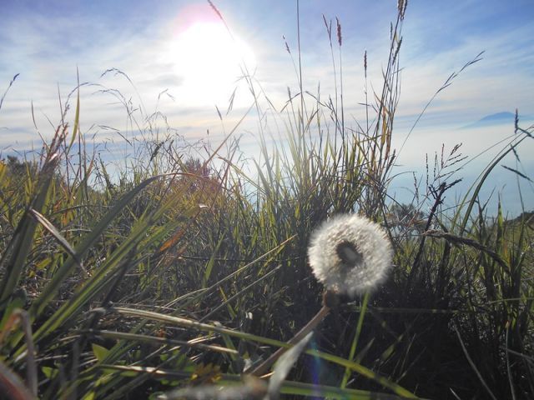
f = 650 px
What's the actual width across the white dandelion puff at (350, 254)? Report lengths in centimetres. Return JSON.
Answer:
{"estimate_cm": 4.4}
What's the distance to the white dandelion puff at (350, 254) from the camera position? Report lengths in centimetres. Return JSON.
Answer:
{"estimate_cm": 34.1}
